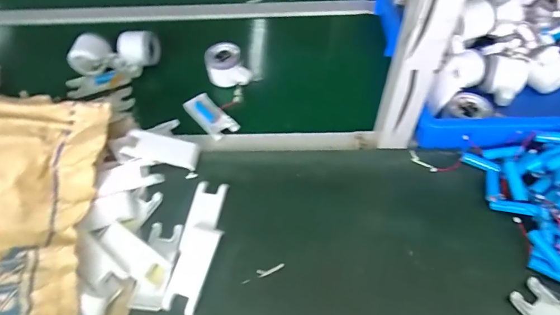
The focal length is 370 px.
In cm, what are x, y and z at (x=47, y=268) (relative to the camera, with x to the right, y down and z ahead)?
(-27.1, 13.0, 43.4)

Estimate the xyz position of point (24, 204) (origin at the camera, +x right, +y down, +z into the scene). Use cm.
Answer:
(-32.3, 5.9, 47.2)

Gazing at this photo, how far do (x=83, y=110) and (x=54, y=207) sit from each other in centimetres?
13.9

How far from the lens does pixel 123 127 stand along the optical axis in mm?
532

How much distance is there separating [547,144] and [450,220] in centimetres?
15.8

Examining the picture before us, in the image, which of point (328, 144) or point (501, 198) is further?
point (328, 144)

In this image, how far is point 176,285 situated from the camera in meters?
0.446

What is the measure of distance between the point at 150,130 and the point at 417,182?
39.1cm

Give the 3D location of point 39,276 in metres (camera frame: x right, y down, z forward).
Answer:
(-0.277, 0.137, 0.431)

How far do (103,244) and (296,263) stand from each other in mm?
243

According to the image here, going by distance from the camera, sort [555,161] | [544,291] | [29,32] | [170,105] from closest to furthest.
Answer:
1. [544,291]
2. [555,161]
3. [170,105]
4. [29,32]

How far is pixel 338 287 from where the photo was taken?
17.72 inches

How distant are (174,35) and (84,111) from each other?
0.310 m

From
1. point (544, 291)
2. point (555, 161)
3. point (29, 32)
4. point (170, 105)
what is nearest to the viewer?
point (544, 291)

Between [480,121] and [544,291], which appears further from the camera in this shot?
[480,121]

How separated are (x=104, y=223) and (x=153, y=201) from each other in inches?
2.63

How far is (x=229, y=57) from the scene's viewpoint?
2.059 feet

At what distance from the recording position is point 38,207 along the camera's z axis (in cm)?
48.3

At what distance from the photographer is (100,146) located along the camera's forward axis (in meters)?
0.489

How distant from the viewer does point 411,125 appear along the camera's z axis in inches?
19.39

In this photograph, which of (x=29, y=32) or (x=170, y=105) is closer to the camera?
(x=170, y=105)

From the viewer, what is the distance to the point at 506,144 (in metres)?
0.511

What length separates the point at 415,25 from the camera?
373mm
